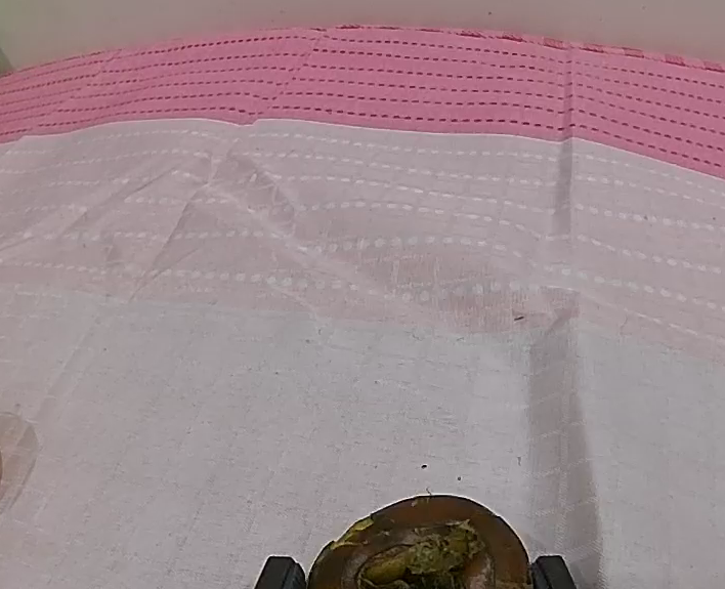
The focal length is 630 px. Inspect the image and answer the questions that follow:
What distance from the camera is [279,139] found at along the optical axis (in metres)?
0.273

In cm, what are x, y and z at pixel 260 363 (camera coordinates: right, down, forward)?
(-2.8, 1.8, 16.9)

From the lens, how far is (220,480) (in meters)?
0.141

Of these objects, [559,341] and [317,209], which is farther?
[317,209]

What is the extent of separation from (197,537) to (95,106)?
0.307 meters

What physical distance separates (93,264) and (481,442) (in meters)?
0.152

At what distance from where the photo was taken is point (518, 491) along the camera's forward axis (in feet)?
0.429

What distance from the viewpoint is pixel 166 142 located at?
0.936ft

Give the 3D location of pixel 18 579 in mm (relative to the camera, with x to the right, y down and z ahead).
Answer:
(-83, 62, 122)

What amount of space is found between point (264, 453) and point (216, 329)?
49 mm

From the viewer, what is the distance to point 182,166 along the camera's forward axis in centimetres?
26.4

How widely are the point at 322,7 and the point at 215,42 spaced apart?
0.241ft

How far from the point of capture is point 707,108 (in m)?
0.293

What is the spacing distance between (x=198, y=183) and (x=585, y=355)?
167 millimetres

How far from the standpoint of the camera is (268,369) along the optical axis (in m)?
0.167

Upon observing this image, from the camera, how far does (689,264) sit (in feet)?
0.621

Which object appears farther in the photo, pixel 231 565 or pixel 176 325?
pixel 176 325

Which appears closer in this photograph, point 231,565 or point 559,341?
point 231,565

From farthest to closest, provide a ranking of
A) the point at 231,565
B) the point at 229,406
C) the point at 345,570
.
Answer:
1. the point at 229,406
2. the point at 231,565
3. the point at 345,570

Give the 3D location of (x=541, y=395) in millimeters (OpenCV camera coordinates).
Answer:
(44, 24, 150)

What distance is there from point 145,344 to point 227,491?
6.1 cm

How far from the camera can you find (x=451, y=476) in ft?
0.447

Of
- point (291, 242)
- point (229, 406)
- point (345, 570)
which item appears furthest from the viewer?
point (291, 242)
